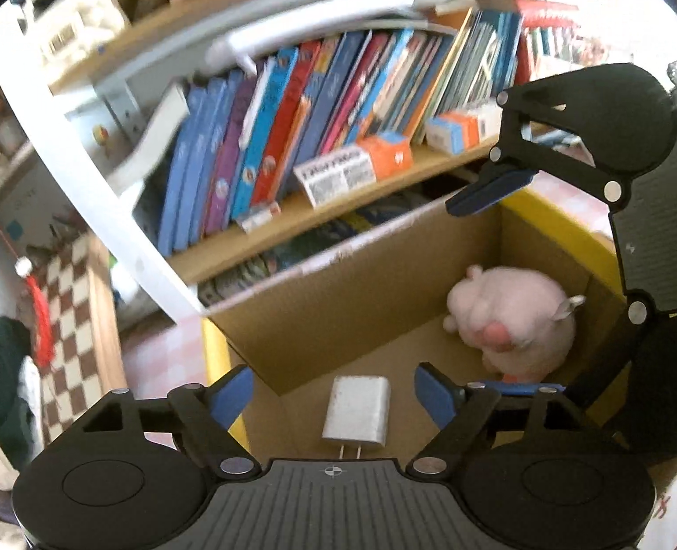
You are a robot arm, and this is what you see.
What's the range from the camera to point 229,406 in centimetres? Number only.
11

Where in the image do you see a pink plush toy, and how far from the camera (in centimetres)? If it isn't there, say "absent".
514,320, 17 centimeters

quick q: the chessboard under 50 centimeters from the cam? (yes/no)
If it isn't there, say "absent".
yes

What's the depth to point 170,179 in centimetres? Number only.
37

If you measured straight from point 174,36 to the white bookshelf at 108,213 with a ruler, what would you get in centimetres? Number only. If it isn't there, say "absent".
22

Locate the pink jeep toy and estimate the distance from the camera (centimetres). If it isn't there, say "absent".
absent

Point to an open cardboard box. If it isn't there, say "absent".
334,285

